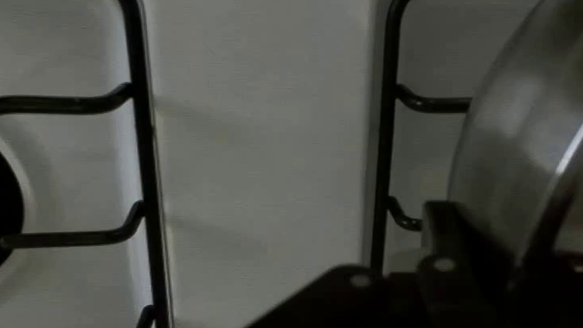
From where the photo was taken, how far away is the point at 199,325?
12.14 inches

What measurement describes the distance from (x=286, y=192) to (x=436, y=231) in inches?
5.71

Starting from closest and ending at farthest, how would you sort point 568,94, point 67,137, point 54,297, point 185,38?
point 568,94, point 185,38, point 67,137, point 54,297

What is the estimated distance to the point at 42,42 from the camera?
0.270 m

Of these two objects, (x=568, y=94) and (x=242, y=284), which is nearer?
(x=568, y=94)

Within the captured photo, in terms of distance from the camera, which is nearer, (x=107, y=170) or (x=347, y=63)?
(x=347, y=63)

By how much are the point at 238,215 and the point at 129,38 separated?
0.305 feet

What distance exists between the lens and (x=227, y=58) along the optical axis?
0.854 feet

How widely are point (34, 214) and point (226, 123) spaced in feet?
0.360

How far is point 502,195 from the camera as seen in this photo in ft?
0.419

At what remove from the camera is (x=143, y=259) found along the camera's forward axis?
12.02 inches

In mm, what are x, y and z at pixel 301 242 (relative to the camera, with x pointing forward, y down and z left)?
(295, 40, -5)

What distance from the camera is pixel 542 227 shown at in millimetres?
115

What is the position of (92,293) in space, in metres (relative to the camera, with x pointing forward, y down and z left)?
(0.319, 0.068, 0.102)

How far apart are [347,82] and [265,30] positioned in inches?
1.68

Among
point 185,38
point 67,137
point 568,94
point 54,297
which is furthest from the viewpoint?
point 54,297

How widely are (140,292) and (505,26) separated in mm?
226

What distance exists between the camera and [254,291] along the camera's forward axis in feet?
0.996

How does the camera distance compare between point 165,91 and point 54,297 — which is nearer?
point 165,91

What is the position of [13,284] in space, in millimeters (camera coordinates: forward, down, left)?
(317, 62, 140)

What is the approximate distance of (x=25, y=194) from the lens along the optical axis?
29.9 centimetres

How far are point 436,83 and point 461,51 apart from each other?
0.062ft

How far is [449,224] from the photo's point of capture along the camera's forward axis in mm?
147
